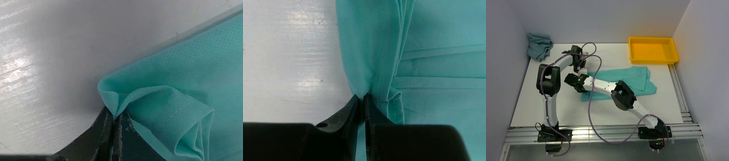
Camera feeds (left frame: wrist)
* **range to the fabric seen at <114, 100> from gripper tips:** 0.6 inches.
